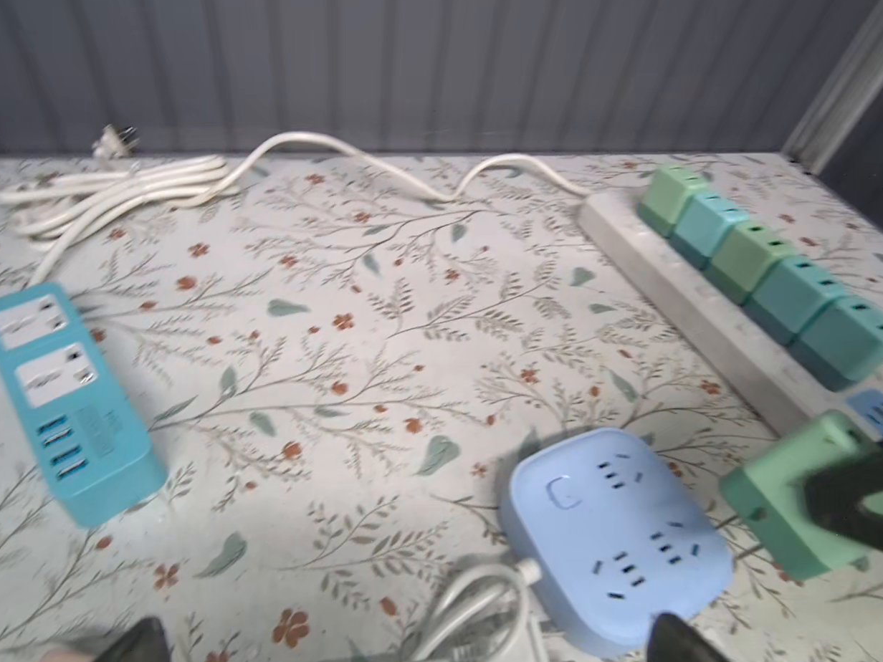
Input: To stop the white power strip at pixel (752, 360) from being pushed sideways into the teal power strip at pixel (87, 438), which side of the white power strip at pixel (752, 360) should a stopper go on, left or right, as the camera sees it?
Output: left
Input: From the camera's angle, does the teal power strip at pixel (87, 438) head right if it's pushed away from the white power strip at pixel (752, 360)?
Output: no
